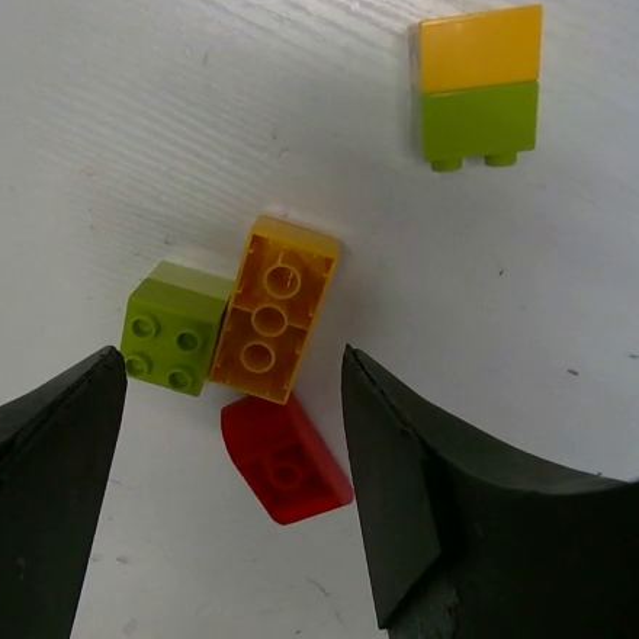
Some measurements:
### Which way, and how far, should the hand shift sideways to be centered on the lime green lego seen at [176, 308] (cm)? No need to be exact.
Roughly 2cm to the left.

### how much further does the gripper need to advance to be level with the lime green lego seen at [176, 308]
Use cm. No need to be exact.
4cm ahead.

